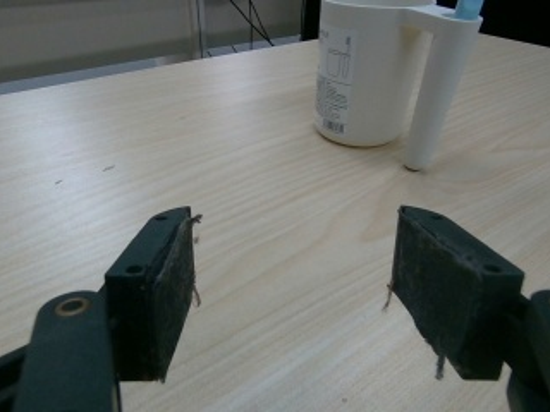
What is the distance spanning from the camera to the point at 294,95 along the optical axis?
1.216 feet

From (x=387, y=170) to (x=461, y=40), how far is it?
0.090m

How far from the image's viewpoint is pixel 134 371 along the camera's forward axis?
72mm

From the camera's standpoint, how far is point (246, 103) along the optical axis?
35.0 cm

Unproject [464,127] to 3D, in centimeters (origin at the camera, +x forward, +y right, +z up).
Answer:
(32.1, 16.2, 6.7)

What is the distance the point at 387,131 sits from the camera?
11.02 inches

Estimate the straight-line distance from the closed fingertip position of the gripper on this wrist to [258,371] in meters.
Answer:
0.065

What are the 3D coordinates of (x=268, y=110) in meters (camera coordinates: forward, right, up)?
(0.339, -0.006, 0.087)

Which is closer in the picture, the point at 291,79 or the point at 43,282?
the point at 43,282

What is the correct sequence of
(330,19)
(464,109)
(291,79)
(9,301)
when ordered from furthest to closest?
(291,79)
(464,109)
(330,19)
(9,301)

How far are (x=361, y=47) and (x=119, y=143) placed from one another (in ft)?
0.618

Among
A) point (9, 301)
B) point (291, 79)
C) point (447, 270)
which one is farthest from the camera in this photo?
point (291, 79)

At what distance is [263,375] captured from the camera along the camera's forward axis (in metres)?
0.142

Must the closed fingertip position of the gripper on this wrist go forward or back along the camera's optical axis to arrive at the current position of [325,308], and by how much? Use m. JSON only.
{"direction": "forward", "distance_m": 0.054}

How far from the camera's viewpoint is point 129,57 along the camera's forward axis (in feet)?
4.888

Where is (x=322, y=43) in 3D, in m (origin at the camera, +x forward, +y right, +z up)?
(0.266, 0.033, 0.116)

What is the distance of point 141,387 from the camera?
0.136m

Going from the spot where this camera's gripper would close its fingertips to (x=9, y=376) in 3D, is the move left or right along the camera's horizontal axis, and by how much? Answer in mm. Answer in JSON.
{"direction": "left", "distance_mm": 52}

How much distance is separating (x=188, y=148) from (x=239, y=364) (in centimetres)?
17.8

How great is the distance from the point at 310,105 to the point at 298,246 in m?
0.192

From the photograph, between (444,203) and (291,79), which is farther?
(291,79)

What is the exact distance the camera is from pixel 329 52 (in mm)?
259

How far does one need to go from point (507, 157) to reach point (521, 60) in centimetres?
29.1

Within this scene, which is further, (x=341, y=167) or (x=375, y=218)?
(x=341, y=167)

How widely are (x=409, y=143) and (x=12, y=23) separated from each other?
4.864 feet

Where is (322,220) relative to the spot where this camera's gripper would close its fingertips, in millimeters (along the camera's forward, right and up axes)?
(103, 21, -1)

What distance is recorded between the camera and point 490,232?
0.212 meters
